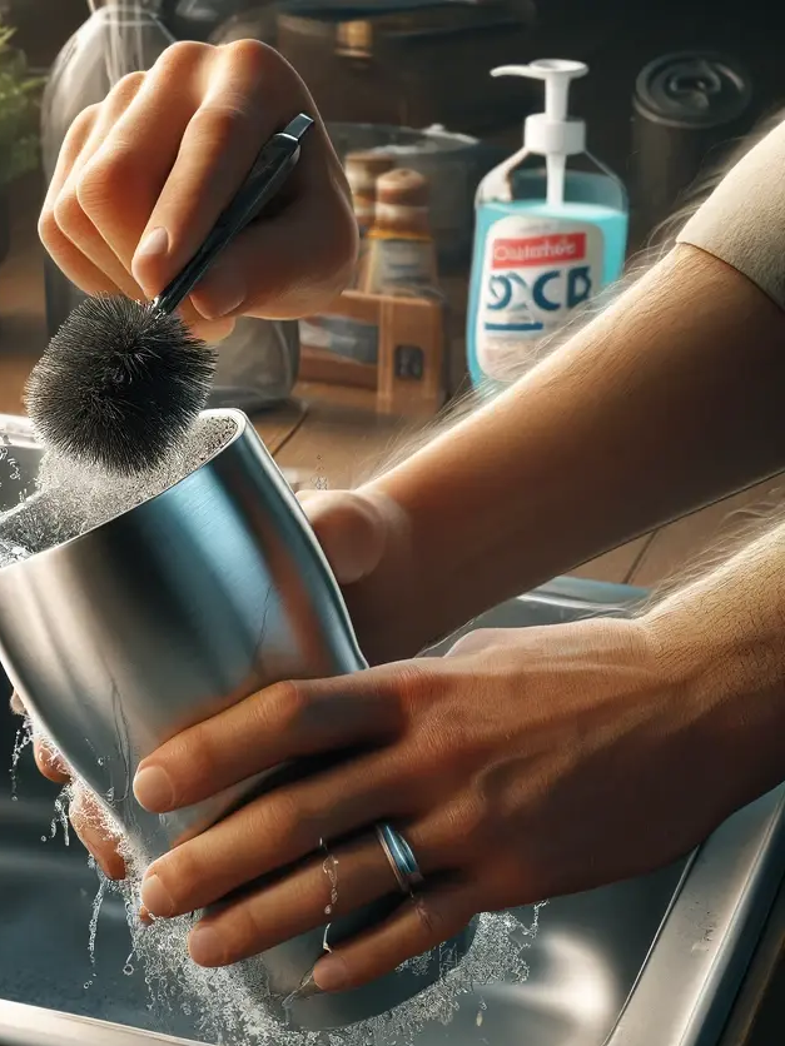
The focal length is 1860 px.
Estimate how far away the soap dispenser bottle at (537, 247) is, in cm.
116.3
